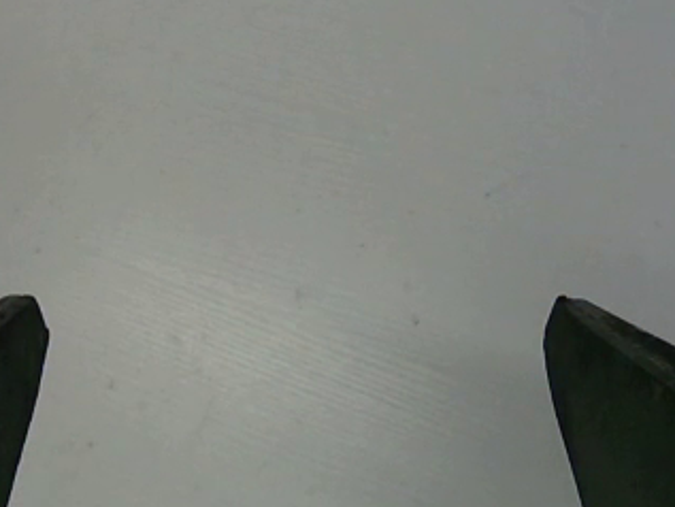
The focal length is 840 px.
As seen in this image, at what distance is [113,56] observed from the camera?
42.6cm

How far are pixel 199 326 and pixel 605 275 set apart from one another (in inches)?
7.12

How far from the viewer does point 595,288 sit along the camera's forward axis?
37.3cm

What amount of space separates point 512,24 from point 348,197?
0.403 feet

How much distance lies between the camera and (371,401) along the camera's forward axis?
363 mm

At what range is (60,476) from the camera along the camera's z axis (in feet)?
1.181

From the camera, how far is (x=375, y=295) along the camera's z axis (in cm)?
37.8

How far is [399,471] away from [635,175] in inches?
6.73

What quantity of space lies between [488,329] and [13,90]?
0.266 m

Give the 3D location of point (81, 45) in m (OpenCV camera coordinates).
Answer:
(-0.135, -0.109, 0.429)

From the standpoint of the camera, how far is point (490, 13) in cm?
42.0

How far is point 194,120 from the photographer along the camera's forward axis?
0.411m

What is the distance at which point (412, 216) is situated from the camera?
389 mm

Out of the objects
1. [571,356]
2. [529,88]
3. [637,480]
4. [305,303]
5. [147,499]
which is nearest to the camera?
[637,480]

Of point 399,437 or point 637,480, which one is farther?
point 399,437

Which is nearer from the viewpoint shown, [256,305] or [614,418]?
[614,418]

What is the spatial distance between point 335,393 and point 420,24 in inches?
7.44

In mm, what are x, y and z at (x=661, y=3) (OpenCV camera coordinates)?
(161, -124, 417)

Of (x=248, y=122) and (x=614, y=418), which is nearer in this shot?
(x=614, y=418)

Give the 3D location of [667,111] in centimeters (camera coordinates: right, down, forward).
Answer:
(15.5, -6.7, 39.8)

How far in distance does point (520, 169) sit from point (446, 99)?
5.0 centimetres

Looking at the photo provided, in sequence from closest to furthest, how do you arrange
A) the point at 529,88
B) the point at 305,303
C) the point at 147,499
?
the point at 147,499 < the point at 305,303 < the point at 529,88

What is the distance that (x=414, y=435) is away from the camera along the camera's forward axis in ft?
1.174
